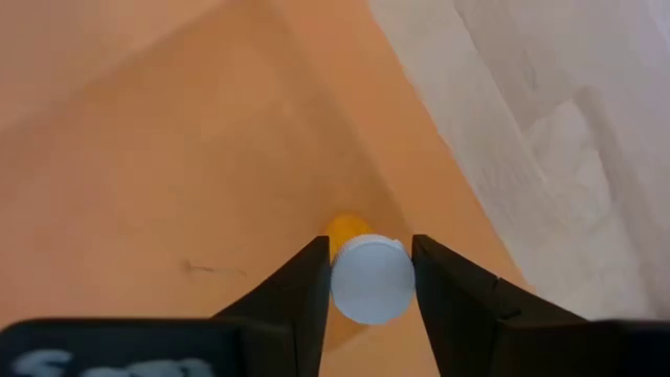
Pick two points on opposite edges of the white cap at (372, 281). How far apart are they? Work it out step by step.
True size ≈ 2.7 cm
Edges: (372, 235), (372, 324)
Size in the image = 324 - 235 = 89 px
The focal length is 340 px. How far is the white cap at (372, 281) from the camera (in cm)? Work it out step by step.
Depth = focal length · true size / size in the image = 340 · 2.7 / 89 = 10.3 cm
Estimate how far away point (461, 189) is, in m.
0.171
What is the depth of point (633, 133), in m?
0.182
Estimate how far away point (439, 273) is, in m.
0.081
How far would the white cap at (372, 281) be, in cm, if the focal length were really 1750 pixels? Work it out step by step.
Depth = focal length · true size / size in the image = 1750 · 2.7 / 89 = 53.1 cm
